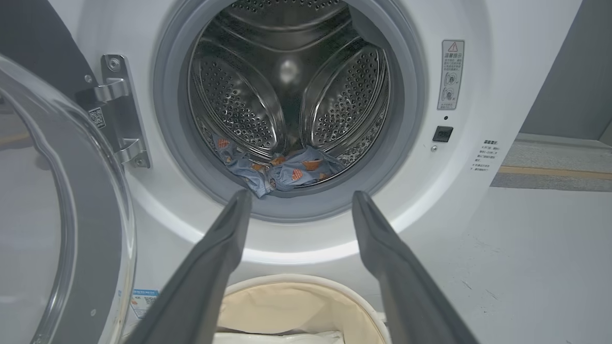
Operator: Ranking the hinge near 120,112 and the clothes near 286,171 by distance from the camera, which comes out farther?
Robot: The clothes, it's more distant.
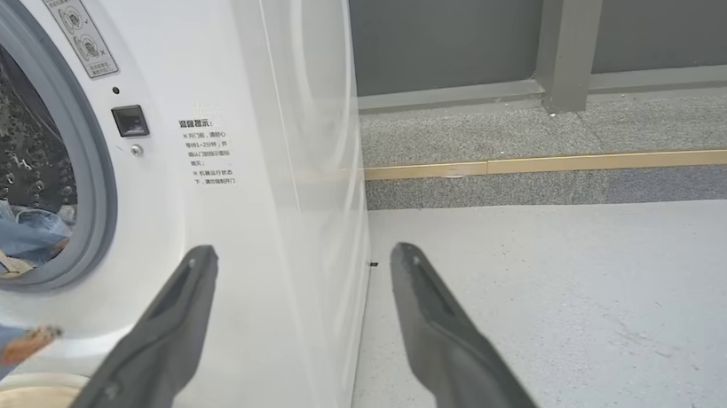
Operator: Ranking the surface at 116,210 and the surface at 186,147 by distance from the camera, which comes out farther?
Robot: The surface at 116,210, it's more distant.
